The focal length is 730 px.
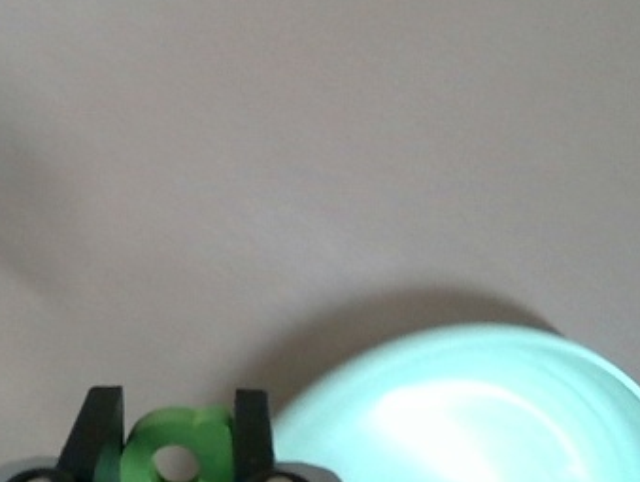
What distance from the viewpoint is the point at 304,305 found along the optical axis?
0.272m

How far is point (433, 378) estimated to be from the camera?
0.284 metres

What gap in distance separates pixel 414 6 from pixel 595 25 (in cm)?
7.4

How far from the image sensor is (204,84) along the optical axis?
247mm

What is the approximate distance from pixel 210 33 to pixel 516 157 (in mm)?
125

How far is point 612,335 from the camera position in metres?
0.313

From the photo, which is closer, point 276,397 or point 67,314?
point 67,314

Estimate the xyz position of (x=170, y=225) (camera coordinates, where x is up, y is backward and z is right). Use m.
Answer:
(0.005, -0.252, -0.052)

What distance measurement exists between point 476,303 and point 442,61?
93 mm

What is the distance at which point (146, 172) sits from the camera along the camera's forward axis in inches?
9.70

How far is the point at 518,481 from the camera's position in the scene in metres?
0.305

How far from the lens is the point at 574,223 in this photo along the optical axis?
0.299 meters

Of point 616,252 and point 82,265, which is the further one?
point 616,252

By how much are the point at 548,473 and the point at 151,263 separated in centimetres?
17.7

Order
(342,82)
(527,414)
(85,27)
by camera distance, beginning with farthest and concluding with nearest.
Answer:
(527,414)
(342,82)
(85,27)

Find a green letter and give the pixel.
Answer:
(182, 464)

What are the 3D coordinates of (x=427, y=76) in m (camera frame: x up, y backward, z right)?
(0.060, -0.270, 0.039)

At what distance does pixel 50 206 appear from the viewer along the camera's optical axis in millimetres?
239
